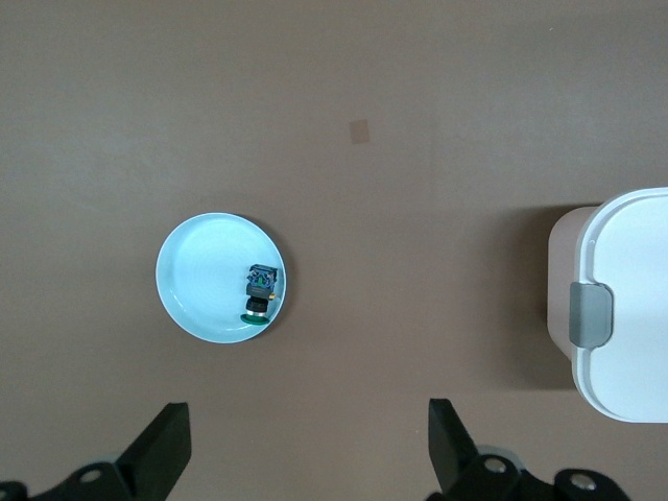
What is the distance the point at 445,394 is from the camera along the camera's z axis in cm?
57.6

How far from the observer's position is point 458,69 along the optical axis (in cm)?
51.1

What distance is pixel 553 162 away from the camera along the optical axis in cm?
51.8

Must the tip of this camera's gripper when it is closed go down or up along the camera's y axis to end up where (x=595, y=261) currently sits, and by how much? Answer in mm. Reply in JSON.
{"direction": "up", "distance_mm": 56}

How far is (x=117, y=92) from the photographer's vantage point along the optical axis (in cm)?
55.1

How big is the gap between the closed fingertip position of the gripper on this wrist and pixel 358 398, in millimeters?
450

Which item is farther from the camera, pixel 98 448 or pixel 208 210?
pixel 98 448

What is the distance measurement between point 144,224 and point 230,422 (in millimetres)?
319

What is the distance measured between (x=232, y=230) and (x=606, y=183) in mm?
498

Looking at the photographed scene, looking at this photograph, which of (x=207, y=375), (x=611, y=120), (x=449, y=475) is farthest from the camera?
(x=207, y=375)

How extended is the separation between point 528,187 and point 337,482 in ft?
1.667

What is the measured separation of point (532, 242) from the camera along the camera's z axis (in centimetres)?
53.5

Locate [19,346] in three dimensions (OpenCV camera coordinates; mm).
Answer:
(-493, 141, 621)

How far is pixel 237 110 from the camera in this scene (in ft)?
1.775

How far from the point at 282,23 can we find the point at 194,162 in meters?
0.216

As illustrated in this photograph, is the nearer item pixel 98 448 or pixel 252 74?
pixel 252 74

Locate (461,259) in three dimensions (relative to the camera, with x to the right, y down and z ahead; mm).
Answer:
(168, 6, 546)

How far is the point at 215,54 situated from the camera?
1.748 ft

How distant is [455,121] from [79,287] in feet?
1.920

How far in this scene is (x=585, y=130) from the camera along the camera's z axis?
0.509m

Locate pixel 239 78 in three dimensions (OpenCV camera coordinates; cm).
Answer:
(-13.0, -23.4, 53.4)

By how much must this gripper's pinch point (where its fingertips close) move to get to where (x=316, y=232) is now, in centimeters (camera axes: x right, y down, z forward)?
(-1.8, -9.4, 39.2)

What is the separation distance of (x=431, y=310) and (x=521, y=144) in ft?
0.811

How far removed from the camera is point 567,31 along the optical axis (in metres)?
0.495

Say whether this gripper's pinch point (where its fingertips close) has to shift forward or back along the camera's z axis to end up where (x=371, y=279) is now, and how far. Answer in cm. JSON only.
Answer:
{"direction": "forward", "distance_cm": 39.6}

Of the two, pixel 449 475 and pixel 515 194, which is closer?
pixel 449 475

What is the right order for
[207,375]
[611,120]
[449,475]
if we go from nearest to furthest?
[449,475], [611,120], [207,375]
